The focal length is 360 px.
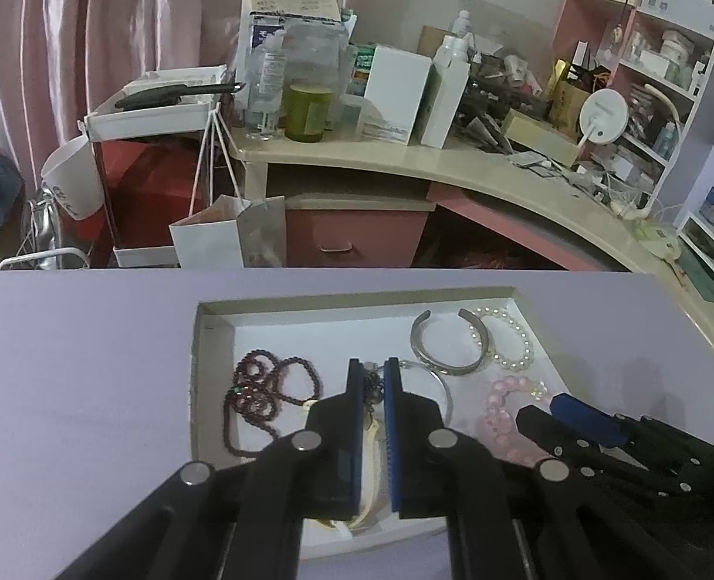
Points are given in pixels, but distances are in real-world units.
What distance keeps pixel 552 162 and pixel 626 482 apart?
897 mm

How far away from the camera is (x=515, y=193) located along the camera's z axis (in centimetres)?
63.7

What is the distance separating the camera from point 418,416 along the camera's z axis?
91 millimetres

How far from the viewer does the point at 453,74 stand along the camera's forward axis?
0.598m

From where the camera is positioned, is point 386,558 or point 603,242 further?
point 603,242

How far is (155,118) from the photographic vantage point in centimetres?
41.9

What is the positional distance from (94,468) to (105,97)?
861mm

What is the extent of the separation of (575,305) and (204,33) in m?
0.914

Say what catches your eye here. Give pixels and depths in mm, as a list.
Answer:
- tray (211, 333): 261 mm

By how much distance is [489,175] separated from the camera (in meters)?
0.669

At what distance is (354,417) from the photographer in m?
0.090

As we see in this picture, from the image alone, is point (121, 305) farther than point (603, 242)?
No

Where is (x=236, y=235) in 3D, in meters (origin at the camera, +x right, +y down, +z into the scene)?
(-0.182, -0.081, 0.519)

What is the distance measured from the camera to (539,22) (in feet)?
2.597

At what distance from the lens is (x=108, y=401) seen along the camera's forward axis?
0.677 feet

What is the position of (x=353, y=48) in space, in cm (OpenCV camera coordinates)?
(-1.2, -44.8, 56.5)

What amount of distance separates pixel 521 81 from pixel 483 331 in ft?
2.926

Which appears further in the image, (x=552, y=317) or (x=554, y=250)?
(x=554, y=250)
